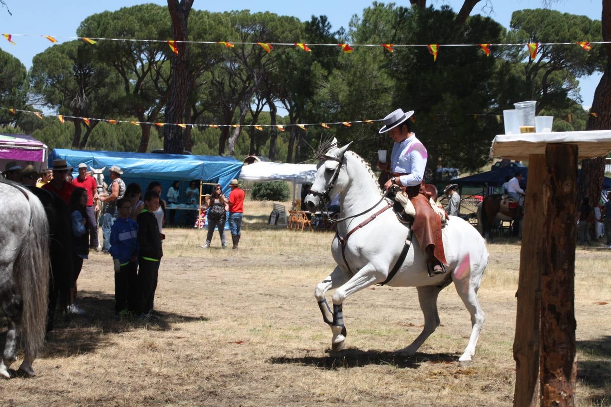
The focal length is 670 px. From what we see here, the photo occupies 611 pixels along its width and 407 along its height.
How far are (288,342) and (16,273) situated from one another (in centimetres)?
309

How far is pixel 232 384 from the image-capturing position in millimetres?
5875

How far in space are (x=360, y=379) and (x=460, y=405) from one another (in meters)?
1.01

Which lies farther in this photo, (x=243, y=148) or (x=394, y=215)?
(x=243, y=148)

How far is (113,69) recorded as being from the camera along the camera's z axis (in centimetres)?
4312

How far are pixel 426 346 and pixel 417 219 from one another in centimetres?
181

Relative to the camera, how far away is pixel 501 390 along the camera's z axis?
19.5ft

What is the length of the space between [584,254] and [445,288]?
809cm

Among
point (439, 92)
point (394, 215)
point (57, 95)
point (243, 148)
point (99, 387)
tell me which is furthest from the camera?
point (243, 148)

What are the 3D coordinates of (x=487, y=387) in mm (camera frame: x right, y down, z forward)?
(1628, 1651, 6004)

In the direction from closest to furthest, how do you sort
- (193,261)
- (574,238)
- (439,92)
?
1. (574,238)
2. (193,261)
3. (439,92)

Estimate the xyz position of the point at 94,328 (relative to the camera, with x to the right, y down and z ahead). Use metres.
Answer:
(-2.52, 1.49, 8.00)

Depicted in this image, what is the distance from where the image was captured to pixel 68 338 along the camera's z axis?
7.50 metres

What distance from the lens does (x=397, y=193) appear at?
267 inches

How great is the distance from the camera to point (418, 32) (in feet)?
81.8

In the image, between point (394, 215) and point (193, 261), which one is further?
point (193, 261)

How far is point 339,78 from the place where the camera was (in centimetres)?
2652

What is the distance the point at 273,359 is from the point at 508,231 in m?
21.1

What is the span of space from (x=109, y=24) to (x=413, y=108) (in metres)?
20.8

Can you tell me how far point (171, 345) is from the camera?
23.7 feet

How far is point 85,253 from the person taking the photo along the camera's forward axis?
850cm

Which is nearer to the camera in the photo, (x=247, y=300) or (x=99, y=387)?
(x=99, y=387)

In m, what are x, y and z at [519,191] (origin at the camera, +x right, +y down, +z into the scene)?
(7.29, -0.42, 22.83)
